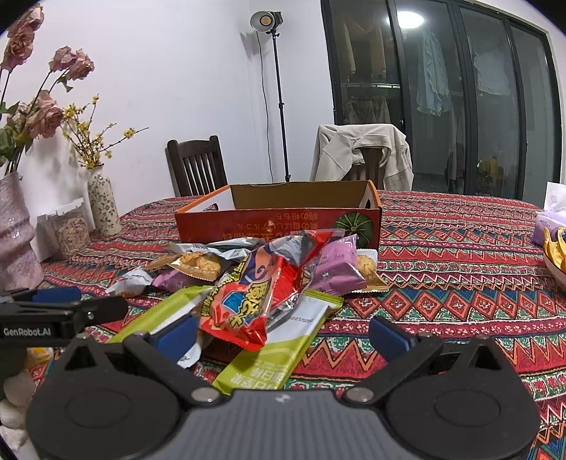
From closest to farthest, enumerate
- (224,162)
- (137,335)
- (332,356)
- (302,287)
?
1. (137,335)
2. (332,356)
3. (302,287)
4. (224,162)

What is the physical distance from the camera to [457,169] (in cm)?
186.8

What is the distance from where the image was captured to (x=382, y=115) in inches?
71.93

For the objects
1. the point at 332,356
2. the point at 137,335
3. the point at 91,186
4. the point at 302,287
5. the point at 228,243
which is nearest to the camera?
the point at 137,335

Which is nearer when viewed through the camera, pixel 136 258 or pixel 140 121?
pixel 136 258

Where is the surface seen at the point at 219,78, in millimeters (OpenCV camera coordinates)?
(-367, -1015, 1226)

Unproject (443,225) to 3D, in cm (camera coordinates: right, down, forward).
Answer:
(31.0, -5.9, 43.9)

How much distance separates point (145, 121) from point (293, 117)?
1237 mm

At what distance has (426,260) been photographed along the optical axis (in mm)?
323

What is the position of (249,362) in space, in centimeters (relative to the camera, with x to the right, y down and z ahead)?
(-2.4, 7.8, 17.8)

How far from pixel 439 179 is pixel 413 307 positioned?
7.944 feet

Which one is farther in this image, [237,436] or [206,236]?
[206,236]

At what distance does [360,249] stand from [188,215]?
0.867 ft

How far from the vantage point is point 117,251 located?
458 mm

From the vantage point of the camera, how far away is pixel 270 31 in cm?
140.0

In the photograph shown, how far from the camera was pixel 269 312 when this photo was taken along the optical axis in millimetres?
191

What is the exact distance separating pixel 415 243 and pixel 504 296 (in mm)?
176

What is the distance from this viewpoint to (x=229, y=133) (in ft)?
4.555

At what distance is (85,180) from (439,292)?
85.9 centimetres

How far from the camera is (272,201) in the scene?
58.4 cm

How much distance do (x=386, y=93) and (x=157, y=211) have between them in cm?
196.0

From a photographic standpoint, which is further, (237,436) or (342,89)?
(342,89)

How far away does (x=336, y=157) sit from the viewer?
1.283m
